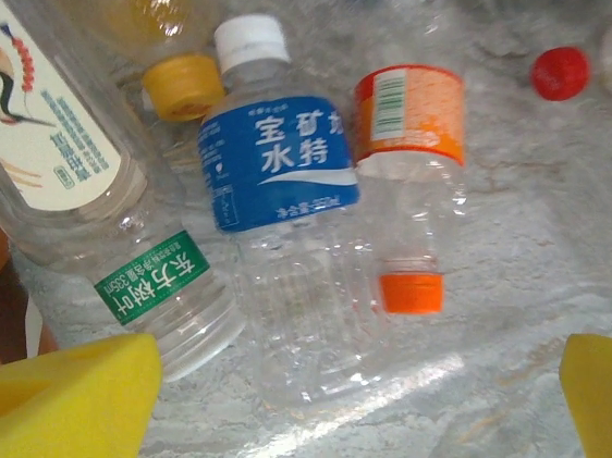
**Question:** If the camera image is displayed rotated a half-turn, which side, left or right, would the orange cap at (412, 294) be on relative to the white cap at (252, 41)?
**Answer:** left

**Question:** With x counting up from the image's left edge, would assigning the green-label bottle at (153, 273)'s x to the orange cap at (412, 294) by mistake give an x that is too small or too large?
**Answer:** too small

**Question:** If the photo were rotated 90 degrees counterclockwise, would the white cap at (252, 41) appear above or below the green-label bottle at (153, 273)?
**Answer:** above

